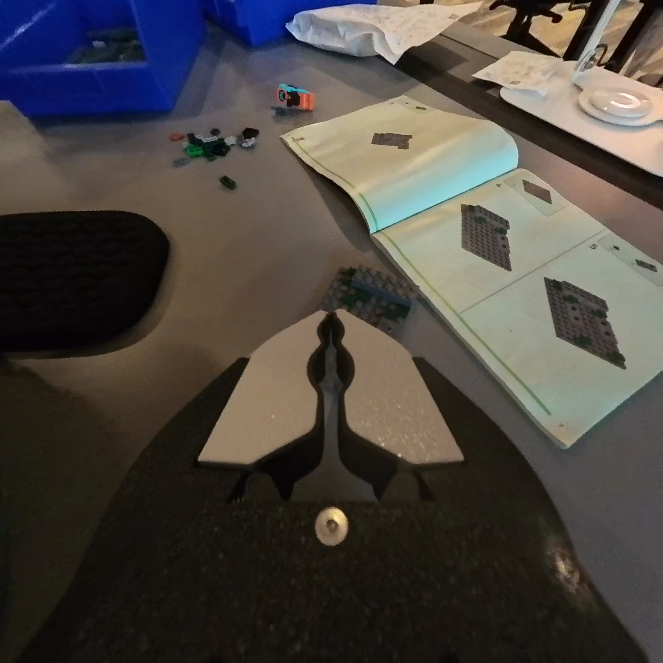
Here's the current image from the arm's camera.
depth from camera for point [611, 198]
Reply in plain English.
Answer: Point [611, 198] sits about 26.0 centimeters away.
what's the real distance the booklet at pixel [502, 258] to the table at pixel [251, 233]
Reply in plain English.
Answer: Somewhere around 21.5 centimeters.
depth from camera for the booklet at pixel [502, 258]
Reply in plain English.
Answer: Roughly 22.6 centimeters from the viewpoint.
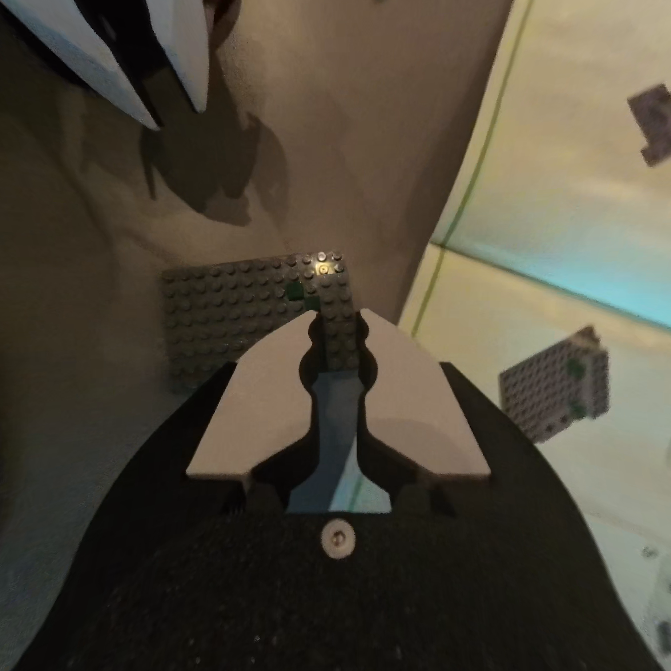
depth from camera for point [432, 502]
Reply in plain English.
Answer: Point [432, 502] sits about 6.4 centimeters away.
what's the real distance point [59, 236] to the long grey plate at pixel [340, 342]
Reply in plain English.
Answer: Somewhere around 16.4 centimeters.
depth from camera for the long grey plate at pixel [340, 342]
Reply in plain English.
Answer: Roughly 14.8 centimeters from the viewpoint.
